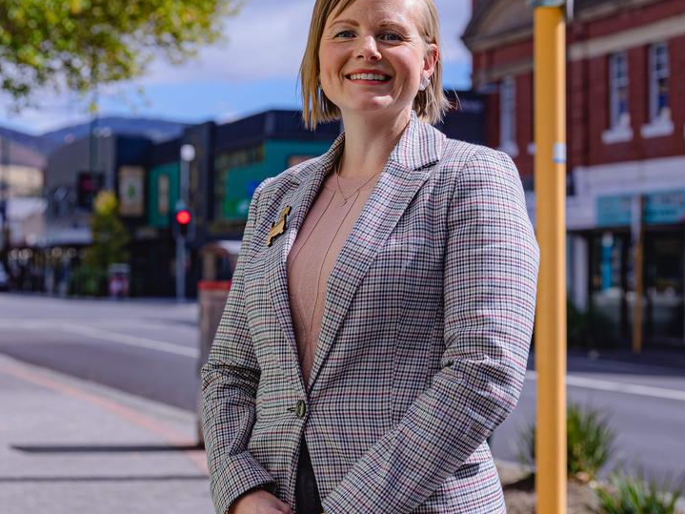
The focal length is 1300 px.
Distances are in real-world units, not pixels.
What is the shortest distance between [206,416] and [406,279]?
50 cm

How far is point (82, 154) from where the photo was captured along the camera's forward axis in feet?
261

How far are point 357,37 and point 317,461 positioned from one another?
0.76 meters

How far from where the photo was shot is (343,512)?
6.81 ft

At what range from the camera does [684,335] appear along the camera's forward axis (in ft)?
85.8

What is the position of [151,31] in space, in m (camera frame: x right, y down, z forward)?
(-2.42, -2.86, 16.65)

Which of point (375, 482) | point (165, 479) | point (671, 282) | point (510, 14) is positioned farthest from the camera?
point (510, 14)

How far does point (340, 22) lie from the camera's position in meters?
2.37

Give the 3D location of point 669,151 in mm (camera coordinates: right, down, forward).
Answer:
(6920, -2242, 27242)

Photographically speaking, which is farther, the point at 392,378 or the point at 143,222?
the point at 143,222

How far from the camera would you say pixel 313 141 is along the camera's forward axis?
5714 centimetres

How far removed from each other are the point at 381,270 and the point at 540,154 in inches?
109

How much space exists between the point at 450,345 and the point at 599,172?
28.0 metres

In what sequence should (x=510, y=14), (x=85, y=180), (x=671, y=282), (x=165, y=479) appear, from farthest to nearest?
(x=85, y=180)
(x=510, y=14)
(x=671, y=282)
(x=165, y=479)

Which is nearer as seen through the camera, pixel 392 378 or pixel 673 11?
pixel 392 378

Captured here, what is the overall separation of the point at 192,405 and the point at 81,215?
66.9 meters

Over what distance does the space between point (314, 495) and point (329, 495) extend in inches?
3.5

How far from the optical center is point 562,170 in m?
4.75

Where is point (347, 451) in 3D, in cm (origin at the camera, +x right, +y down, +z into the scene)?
(1, 33, 216)

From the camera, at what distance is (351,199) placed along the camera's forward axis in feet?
7.87

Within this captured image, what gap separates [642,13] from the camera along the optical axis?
27.9 m

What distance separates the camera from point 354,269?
2190mm

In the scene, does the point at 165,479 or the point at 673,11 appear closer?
the point at 165,479
